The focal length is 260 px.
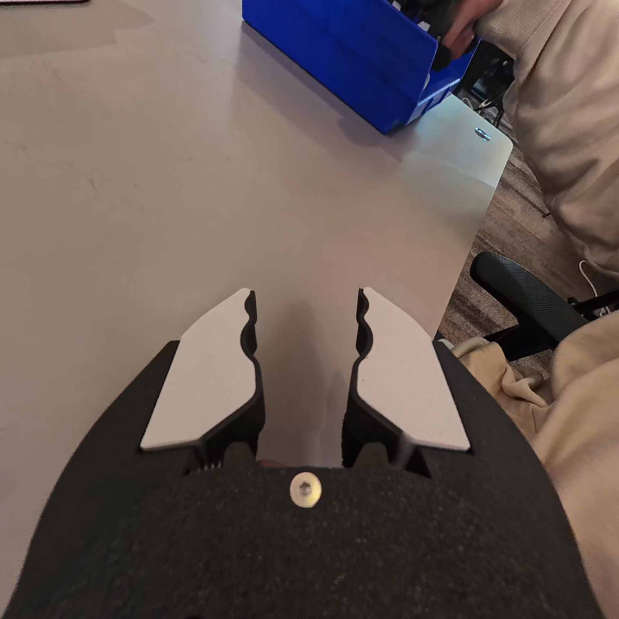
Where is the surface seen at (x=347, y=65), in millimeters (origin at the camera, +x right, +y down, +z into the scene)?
(48, -307, 327)

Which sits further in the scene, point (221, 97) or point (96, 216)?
point (221, 97)

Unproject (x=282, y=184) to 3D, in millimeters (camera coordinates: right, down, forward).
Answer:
(-26, -121, 251)

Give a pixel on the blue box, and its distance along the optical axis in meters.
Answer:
(351, 67), 0.325 meters

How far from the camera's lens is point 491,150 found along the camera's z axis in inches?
18.31

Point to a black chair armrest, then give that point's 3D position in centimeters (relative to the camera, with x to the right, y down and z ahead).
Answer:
(522, 294), at (31.0, -2.1, 37.7)

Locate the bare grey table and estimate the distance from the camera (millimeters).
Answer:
(134, 167), 204 millimeters

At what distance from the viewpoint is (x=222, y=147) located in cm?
24.6

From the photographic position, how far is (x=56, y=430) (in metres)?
0.125

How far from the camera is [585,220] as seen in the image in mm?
300

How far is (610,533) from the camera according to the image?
17.6 cm

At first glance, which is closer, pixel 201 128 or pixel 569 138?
pixel 201 128

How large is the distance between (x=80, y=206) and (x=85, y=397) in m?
0.130

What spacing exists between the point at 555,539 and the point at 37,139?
0.323 m

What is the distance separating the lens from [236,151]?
250 mm

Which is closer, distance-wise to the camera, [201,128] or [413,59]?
[201,128]

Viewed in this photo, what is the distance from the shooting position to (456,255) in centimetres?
29.4

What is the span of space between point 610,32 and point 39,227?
1.677ft

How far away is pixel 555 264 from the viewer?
6.202 feet

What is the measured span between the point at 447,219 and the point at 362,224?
13.2 cm
